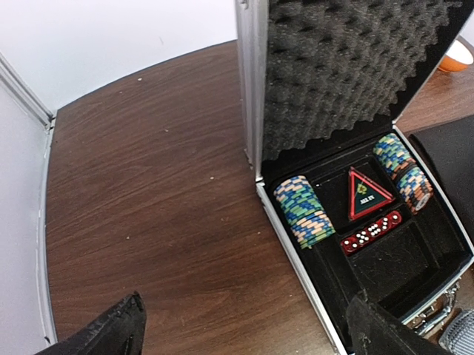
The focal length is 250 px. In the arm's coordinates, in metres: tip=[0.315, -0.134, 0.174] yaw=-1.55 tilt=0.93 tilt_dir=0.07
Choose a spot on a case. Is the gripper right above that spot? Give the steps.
Case: pixel (321, 134)
Going straight down, the gripper lands at: (259, 308)
Gap right in the picture ≈ 0.073 m
Gap up in the picture ≈ 0.171 m
Picture right, in the arm's axes = (cos(yaw), sin(yaw)) = (cos(-1.55), sin(-1.55)) = (0.021, -1.000)
Picture up, in the arm's axes = (-sin(yaw), cos(yaw)) = (1.000, 0.021)
Move = gap right · picture right + gap up · picture up = 0.073 · (0.021, -1.000) + 0.171 · (1.000, 0.021) = (0.173, -0.069) m
New position = tip + move = (0.315, -0.134) + (0.173, -0.069) = (0.488, -0.203) m
Length of the move = √(0.173² + (-0.069)²) = 0.186 m
Lined up (within 0.02 m)? 0.186 ≥ 0.02, so no
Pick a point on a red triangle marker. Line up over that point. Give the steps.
Red triangle marker: pixel (367, 196)
Going straight down, the gripper lands at: (259, 308)
Gap right in the picture ≈ 0.130 m
Gap up in the picture ≈ 0.117 m
Picture right, in the arm's axes = (cos(yaw), sin(yaw)) = (cos(-1.55), sin(-1.55)) = (0.021, -1.000)
Picture up, in the arm's axes = (-sin(yaw), cos(yaw)) = (1.000, 0.021)
Move = gap right · picture right + gap up · picture up = 0.130 · (0.021, -1.000) + 0.117 · (1.000, 0.021) = (0.120, -0.128) m
New position = tip + move = (0.315, -0.134) + (0.120, -0.128) = (0.435, -0.262) m
Length of the move = √(0.120² + (-0.128)²) = 0.175 m
Already lined up (within 0.02 m)? 0.175 ≥ 0.02, so no
